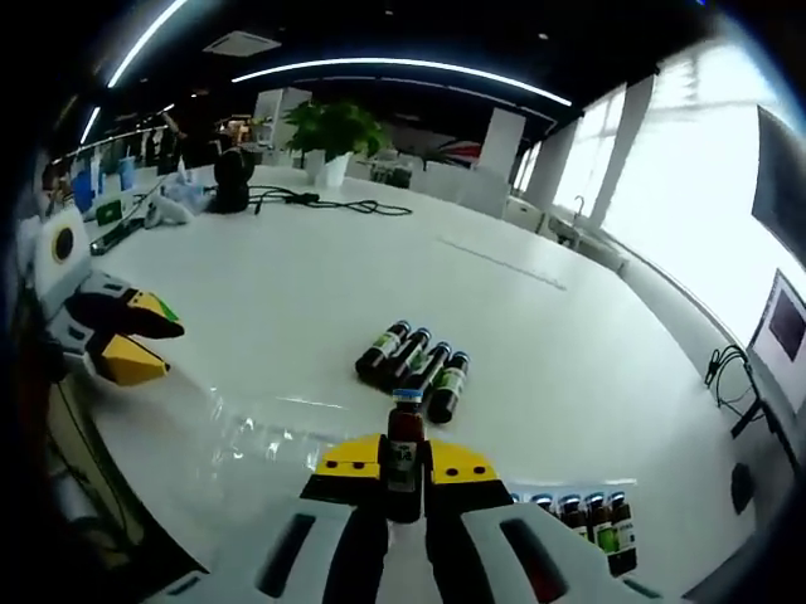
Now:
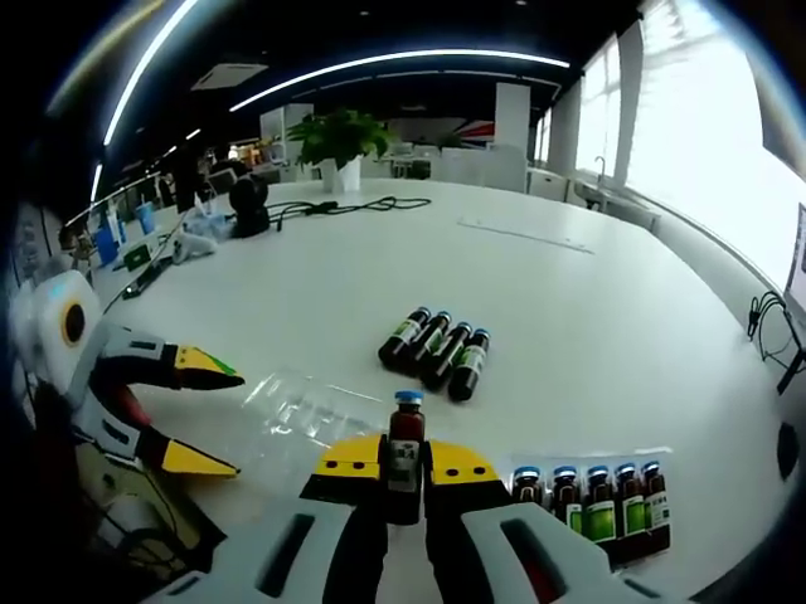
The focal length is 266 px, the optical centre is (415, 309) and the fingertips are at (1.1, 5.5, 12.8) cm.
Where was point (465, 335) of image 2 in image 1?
[445, 356]
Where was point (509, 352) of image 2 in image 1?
[486, 377]
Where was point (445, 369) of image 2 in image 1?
[425, 389]
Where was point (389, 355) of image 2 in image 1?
[367, 367]
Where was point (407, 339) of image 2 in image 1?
[387, 352]
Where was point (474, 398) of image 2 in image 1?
[453, 421]
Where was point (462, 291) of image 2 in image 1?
[440, 309]
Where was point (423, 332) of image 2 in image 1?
[404, 348]
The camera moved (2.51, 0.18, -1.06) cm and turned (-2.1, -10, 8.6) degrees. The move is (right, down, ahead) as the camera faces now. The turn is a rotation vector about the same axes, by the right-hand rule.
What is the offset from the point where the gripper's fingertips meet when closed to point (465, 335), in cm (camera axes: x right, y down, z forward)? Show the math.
Match in image 1: (445, 356)
Lens distortion: small
Without the rotation = (445, 356) rotated by (2.1, 10, -8.6) degrees = (499, 339)
Parallax in x = 499 − 465 = 34 px
Pixels from centre = 499 − 415 = 84 px
Depth = (focal length × move right − pixels from centre × move ahead) ÷ parallax = (266 × 2.51 − 84 × (-1.06)) ÷ 34 = (667.66 − (-89.04)) ÷ 34 = 756.7 ÷ 34 = 22.3 cm
Right of the camera = (x − centre x) × depth ÷ focal length = (465 − 415) × 22.3 ÷ 266 = 4.2 cm
Down from the camera = (y − centre y) × depth ÷ focal length = (335 − 309) × 22.3 ÷ 266 = 2.2 cm
Offset = (right, down, depth) − fingertips = (4.2, 2.2, 22.3) − (1.1, 5.5, 12.8) = (3.1, -3.3, 9.5) cm
Between the fingers? no
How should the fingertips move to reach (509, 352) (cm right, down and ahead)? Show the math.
Match in image 1: (486, 377)
Lens distortion: small
Without the rotation = (486, 377) rotated by (2.1, 10, -8.6) degrees = (547, 355)
Parallax in x = 547 − 509 = 38 px
Pixels from centre = 547 − 415 = 132 px
Depth = (focal length × move right − pixels from centre × move ahead) ÷ parallax = (266 × 2.51 − 132 × (-1.06)) ÷ 38 = (667.66 − (-139.92)) ÷ 38 = 807.58 ÷ 38 = 21.3 cm
Right of the camera ≈ 8.0 cm
Down from the camera ≈ 3.6 cm
Offset = (right, down, depth) − fingertips = (8.0, 3.6, 21.3) − (1.1, 5.5, 12.8) = (6.9, -1.9, 8.5) cm
Between the fingers? no
